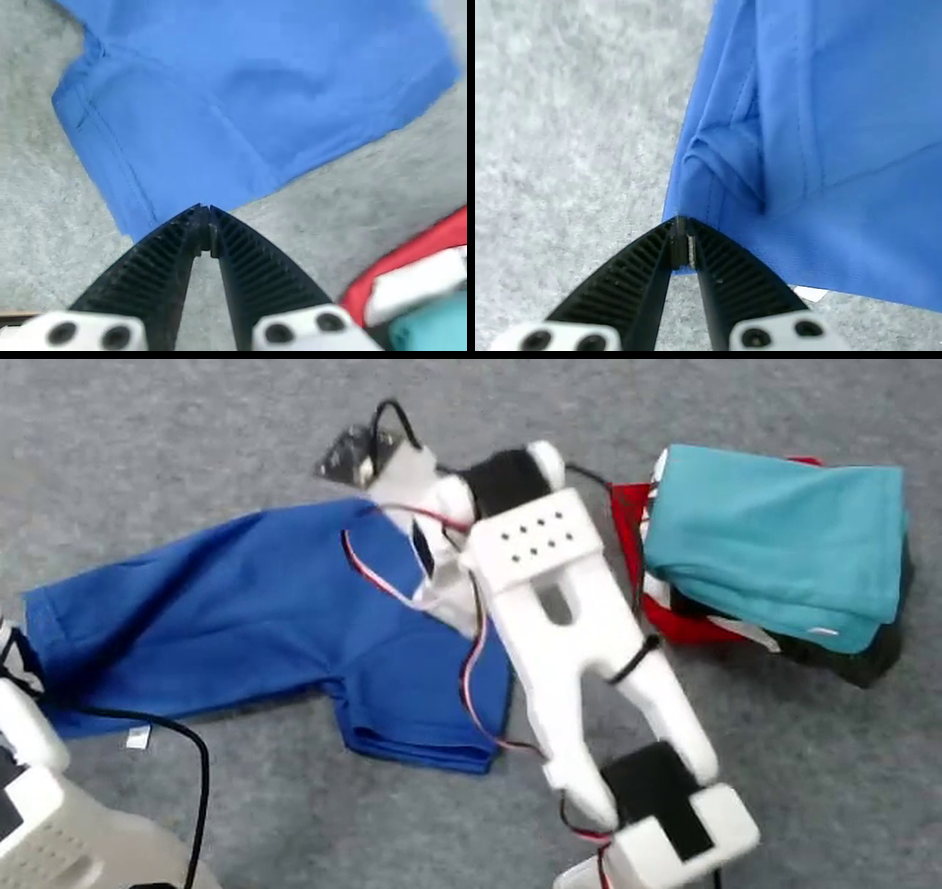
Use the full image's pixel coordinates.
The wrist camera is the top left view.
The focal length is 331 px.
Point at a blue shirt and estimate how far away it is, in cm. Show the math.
Location: (241, 95)
Endpoints: (59, 120), (411, 120)
Size in pixels = 411 − 59 = 352 px
Real size ≈ 22.0 cm
Distance = focal length × real size ÷ size in pixels = 331 × 22.0 ÷ 352 = 20.7 cm
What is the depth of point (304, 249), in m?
0.243
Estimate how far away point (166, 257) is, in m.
0.103
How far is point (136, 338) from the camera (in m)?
0.071
